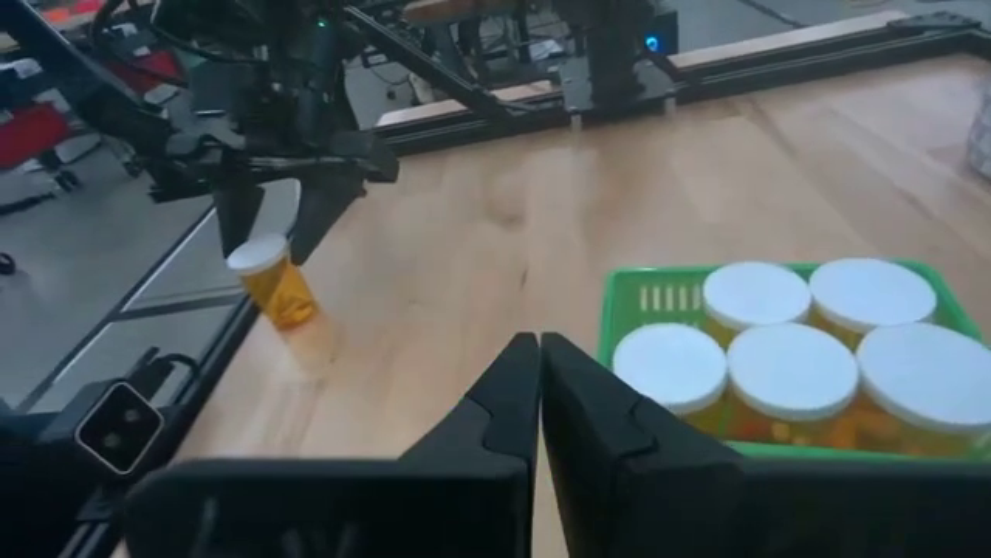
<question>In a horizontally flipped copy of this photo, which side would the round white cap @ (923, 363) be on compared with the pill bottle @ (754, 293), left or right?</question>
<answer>left</answer>
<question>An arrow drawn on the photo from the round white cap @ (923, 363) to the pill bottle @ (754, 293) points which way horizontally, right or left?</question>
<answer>left</answer>
